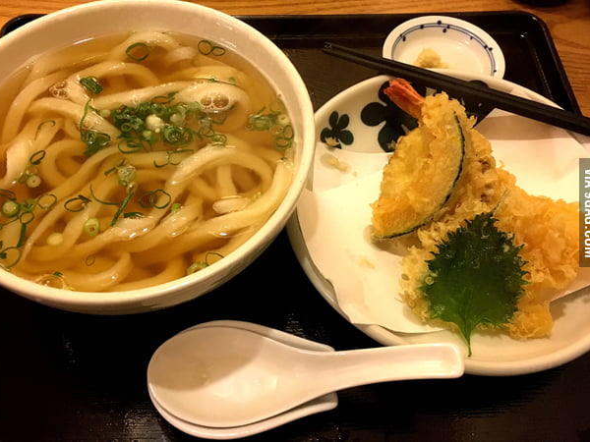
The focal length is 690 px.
the small blue-rimmed dish @ (445, 46) range from camera:
19.6 in
closer to camera (point (1, 74) vs point (571, 10)):
point (1, 74)
the spoon handle @ (387, 365) camera depth:
12.7 in
measured depth of the green herb garnish @ (475, 277):
14.1 in
range to point (70, 276):
13.1 in
distance from camera to point (86, 217):
13.8 in
